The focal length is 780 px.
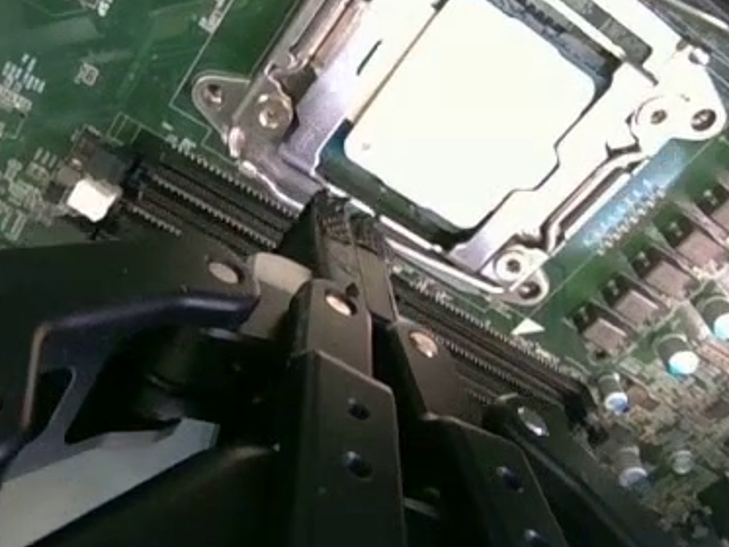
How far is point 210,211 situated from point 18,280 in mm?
101

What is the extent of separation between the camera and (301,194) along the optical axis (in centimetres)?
18.2

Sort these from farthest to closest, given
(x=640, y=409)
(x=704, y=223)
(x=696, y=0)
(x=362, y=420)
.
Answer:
(x=640, y=409) > (x=704, y=223) > (x=696, y=0) > (x=362, y=420)

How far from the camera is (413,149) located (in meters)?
0.172

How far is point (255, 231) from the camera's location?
0.188m

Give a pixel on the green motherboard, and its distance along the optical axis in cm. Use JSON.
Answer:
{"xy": [28, 120], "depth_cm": 17.0}

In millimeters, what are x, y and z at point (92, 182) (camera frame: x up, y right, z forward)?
(20, -58, 162)

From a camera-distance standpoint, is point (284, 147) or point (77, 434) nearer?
point (77, 434)

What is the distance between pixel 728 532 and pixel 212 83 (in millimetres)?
197

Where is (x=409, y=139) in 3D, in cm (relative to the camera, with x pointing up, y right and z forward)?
(2.9, 0.9, 17.1)

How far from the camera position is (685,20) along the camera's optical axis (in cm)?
16.8

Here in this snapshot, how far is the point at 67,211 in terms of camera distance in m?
0.183

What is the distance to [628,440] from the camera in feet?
0.778

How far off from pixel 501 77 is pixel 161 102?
7.3 cm

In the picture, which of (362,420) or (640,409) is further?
(640,409)

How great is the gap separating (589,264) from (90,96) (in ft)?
0.417

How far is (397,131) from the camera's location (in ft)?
0.557

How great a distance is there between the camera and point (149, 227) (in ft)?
0.604
